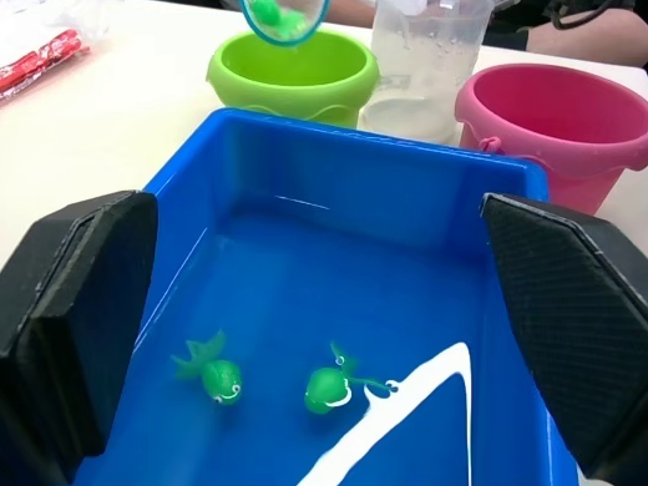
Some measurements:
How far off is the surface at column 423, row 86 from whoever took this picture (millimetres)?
About 401 mm.
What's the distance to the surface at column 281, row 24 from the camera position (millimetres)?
About 340 mm.
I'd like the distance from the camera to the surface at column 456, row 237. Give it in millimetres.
About 297 mm.
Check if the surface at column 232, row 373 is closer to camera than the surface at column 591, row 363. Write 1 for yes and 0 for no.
0
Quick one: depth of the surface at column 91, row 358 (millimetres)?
About 62 mm.
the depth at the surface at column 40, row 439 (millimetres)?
About 59 mm.
